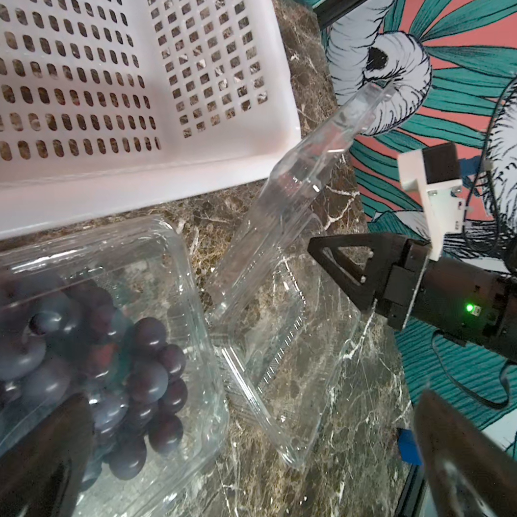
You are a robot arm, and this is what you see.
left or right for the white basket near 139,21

Left.

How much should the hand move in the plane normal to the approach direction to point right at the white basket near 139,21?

Left by 0.091 meters, up by 0.103 meters.

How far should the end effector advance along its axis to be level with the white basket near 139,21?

~0.249 meters.

